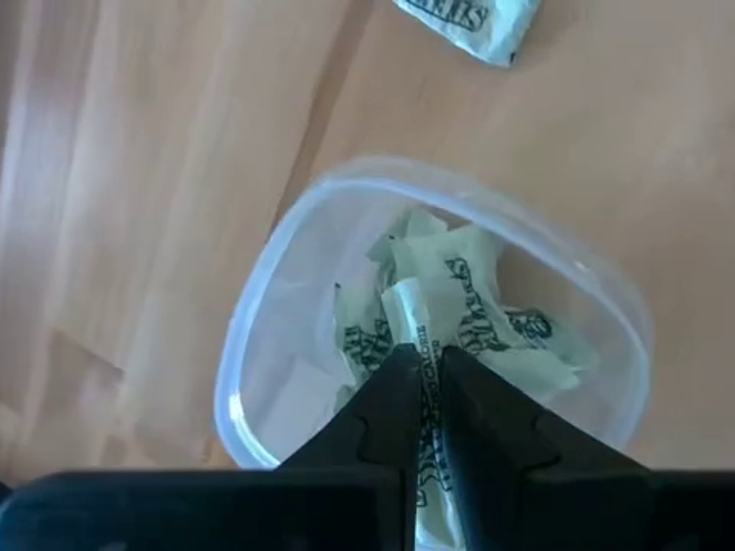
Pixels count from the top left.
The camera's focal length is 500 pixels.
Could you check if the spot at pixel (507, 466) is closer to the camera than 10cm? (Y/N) Y
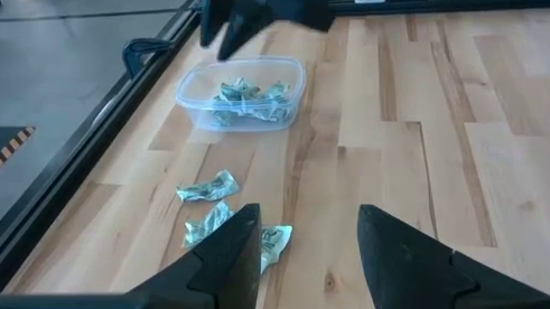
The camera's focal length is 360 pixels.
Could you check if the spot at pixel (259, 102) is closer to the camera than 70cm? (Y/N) Y
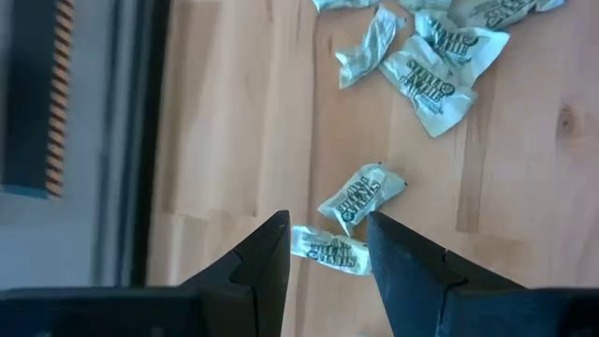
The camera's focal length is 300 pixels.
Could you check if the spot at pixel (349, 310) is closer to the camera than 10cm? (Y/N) N
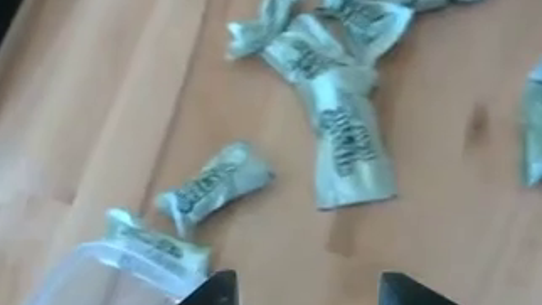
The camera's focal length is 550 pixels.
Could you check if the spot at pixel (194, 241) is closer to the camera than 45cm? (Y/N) Y
